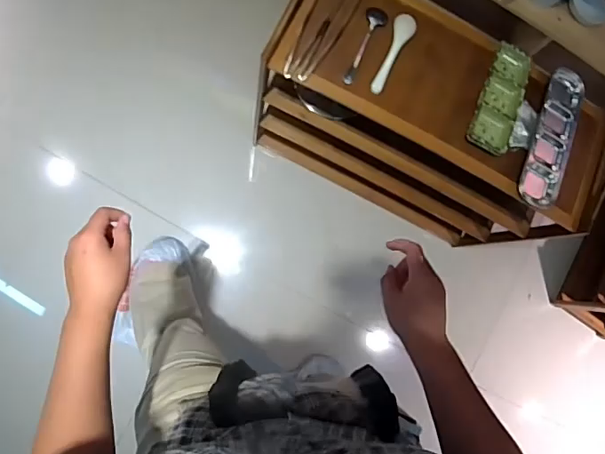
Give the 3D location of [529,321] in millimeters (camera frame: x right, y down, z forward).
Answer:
(719, 304, 1601)

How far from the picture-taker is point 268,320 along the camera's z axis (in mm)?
1608

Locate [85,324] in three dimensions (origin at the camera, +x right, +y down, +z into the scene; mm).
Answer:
(-206, 95, 487)

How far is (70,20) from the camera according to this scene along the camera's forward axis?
5.041 ft

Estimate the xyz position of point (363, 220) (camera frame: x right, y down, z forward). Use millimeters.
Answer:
(200, -20, 1788)

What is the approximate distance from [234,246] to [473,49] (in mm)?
1095

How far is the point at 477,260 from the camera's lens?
161.0cm

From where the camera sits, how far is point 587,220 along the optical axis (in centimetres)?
94.1

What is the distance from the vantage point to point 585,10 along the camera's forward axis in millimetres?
1160

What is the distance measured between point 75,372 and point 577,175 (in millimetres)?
894

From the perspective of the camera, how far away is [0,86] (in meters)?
1.513

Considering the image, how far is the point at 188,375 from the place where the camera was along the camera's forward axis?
0.669m

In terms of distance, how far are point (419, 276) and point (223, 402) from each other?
250 millimetres

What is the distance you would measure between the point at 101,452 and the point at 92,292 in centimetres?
15.6

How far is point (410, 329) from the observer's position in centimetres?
57.3

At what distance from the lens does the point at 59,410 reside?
1.454 feet

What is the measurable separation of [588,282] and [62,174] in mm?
1736
